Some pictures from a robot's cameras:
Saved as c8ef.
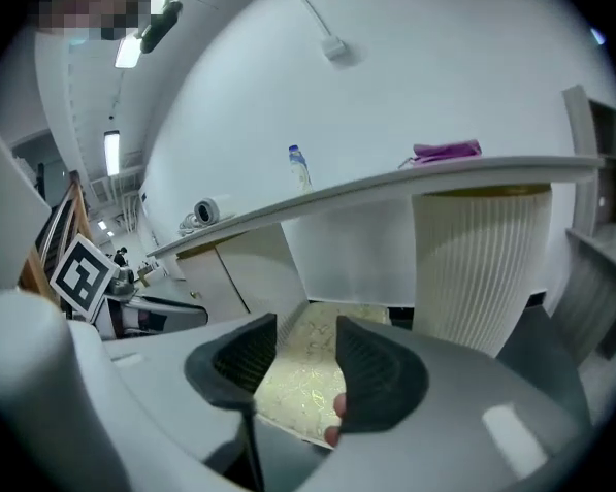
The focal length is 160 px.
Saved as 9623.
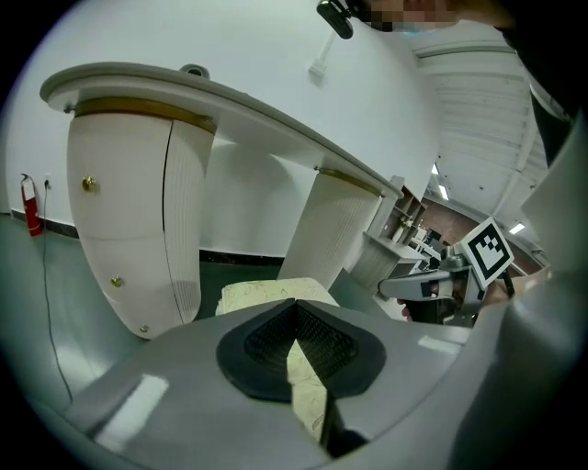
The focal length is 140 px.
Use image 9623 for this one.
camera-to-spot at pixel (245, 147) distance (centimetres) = 63.1
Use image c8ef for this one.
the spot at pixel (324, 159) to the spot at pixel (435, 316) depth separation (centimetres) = 36.2
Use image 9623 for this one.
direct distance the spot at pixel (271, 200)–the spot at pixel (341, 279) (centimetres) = 97.8
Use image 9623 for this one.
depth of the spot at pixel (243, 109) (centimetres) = 17.3
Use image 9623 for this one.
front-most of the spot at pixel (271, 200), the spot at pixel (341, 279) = spot at pixel (271, 200)
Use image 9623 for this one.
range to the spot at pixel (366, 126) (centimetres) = 79.3
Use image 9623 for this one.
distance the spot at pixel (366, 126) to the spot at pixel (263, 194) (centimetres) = 89.6
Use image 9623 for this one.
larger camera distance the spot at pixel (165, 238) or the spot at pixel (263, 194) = spot at pixel (263, 194)
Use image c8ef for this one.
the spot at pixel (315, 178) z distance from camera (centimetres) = 69.1
